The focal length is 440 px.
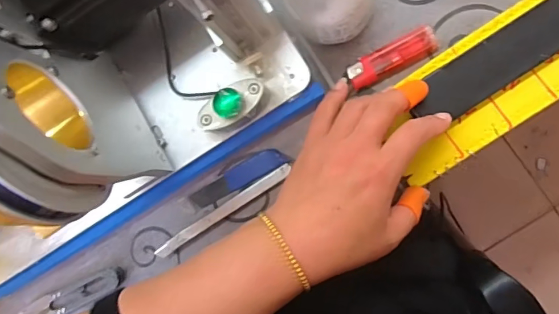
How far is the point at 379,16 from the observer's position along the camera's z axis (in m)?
0.377

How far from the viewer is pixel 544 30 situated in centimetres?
33.0

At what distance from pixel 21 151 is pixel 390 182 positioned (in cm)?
21.8

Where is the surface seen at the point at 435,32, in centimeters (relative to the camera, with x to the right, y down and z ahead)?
(13.2, -10.4, 36.3)

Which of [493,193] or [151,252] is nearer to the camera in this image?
[151,252]

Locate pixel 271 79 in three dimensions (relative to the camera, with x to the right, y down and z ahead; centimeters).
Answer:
(-0.5, -6.5, 36.9)

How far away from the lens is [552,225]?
2.947 feet

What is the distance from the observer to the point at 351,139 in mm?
312

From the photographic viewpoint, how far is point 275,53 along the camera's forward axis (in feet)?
1.217

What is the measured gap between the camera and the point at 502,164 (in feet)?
3.090

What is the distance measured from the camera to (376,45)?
37.6 centimetres

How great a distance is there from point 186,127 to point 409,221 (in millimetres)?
201

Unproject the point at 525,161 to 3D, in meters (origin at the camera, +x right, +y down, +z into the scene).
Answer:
(0.532, 0.009, 0.921)

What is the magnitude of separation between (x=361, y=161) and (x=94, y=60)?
224 millimetres

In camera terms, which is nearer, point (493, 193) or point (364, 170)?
point (364, 170)

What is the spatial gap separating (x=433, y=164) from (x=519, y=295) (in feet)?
0.534

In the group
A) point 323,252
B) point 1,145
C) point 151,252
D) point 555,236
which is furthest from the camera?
point 555,236

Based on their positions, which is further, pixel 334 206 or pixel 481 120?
pixel 481 120

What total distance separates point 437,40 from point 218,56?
7.29 inches

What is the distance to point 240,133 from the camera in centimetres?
37.7

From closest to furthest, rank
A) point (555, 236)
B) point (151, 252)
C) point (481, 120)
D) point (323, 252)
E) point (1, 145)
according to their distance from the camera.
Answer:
point (1, 145) → point (323, 252) → point (481, 120) → point (151, 252) → point (555, 236)

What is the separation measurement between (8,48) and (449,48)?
1.009 feet

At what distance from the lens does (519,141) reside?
0.923 meters
